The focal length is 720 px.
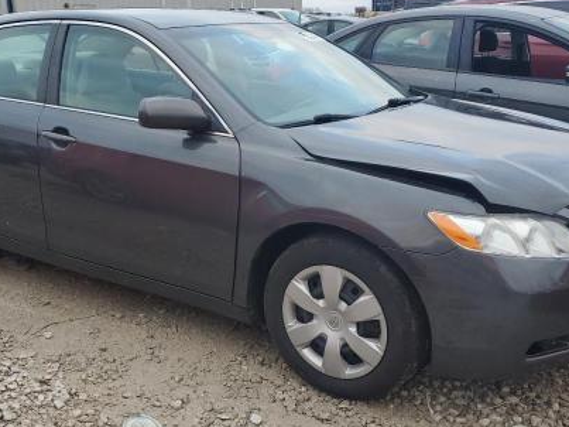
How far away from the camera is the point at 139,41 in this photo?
11.3 feet

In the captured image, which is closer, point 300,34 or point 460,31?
point 300,34

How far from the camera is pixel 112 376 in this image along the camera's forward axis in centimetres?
321

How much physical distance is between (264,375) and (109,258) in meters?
0.96

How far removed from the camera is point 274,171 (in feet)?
9.66

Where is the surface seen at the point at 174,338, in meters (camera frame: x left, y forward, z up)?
(0.55, 3.55, -0.62)

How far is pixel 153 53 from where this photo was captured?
3.37 metres

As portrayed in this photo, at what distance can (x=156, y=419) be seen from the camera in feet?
9.57

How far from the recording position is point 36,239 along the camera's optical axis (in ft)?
12.4

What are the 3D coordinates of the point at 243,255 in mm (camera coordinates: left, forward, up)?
(175, 3059, -177)

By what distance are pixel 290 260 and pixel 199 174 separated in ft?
1.84

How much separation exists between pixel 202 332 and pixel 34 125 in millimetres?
1364

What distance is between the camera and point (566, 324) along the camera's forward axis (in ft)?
8.72

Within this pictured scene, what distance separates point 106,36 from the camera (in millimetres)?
3544

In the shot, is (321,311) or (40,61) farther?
(40,61)

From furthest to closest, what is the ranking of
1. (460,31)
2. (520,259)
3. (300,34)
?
1. (460,31)
2. (300,34)
3. (520,259)

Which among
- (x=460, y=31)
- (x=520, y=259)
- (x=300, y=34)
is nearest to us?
(x=520, y=259)

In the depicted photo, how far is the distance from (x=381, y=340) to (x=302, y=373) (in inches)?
17.7

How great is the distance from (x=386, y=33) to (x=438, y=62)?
0.59m

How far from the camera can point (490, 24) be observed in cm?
551

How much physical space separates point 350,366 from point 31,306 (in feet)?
6.29

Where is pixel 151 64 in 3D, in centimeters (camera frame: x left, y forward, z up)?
(63, 337, 71)

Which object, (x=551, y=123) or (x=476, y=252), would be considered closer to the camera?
(x=476, y=252)
